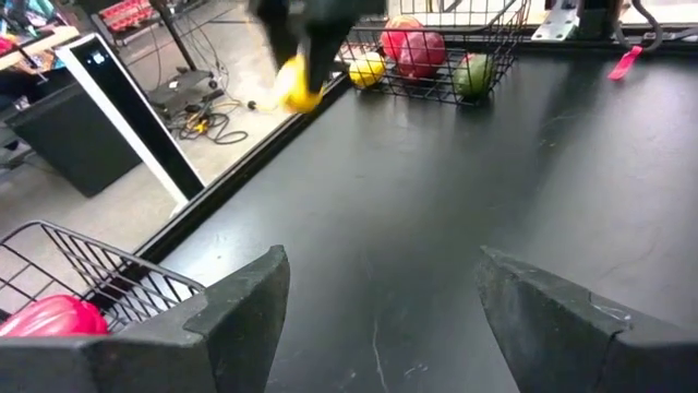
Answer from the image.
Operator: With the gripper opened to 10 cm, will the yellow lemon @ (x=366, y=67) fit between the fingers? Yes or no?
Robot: Yes.
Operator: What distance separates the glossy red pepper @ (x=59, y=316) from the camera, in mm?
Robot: 329 mm.
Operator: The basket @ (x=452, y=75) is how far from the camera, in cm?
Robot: 53.3 cm.
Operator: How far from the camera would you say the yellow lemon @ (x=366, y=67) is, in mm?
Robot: 612 mm.
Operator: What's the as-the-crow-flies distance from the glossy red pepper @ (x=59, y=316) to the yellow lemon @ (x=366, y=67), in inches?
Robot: 21.1 in.
